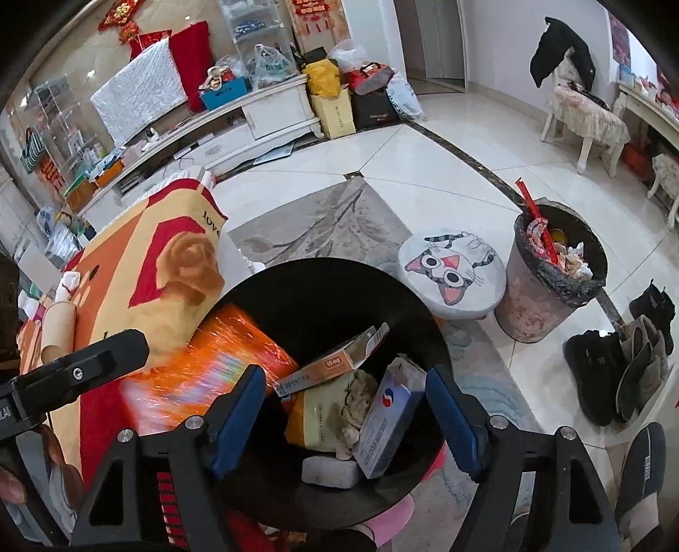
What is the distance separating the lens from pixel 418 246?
0.61 m

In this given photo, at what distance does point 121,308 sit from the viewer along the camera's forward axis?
21.6cm

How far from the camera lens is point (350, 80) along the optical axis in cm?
122.5

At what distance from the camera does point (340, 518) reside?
0.12 meters

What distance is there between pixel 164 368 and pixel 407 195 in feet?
3.39

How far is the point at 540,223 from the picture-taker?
425 mm

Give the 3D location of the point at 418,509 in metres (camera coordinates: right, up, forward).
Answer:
(0.165, -0.448, 0.415)

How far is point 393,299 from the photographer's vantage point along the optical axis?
198mm

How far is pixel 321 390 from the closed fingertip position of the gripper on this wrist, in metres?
0.16

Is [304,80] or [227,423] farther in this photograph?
[304,80]

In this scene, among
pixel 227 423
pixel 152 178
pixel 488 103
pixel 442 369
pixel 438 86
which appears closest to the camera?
pixel 227 423

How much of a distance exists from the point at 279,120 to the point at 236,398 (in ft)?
5.72

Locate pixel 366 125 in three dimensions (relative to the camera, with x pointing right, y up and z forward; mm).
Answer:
(165, 1170, 1452)

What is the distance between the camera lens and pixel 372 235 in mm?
882

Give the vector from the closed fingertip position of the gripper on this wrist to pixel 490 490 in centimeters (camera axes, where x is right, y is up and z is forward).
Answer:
(3.6, -1.1, -8.4)

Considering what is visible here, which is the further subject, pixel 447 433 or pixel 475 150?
pixel 475 150

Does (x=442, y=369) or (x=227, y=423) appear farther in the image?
(x=442, y=369)

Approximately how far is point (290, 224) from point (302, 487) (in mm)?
954

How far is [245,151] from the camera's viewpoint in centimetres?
140.1

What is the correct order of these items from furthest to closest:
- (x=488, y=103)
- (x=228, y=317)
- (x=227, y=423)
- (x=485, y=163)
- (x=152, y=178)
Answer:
(x=488, y=103), (x=152, y=178), (x=485, y=163), (x=228, y=317), (x=227, y=423)

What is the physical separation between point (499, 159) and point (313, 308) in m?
1.44

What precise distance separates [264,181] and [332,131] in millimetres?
573

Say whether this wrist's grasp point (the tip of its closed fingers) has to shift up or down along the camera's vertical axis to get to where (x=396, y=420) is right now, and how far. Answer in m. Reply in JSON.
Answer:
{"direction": "down", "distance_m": 0.063}

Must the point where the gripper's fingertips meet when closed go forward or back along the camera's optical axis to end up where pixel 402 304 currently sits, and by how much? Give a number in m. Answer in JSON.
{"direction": "forward", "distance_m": 0.062}

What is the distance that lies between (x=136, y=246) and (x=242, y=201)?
3.506 ft

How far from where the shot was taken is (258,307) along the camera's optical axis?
0.22 m

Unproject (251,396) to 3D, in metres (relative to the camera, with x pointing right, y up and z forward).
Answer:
(-0.037, -0.038, 0.097)
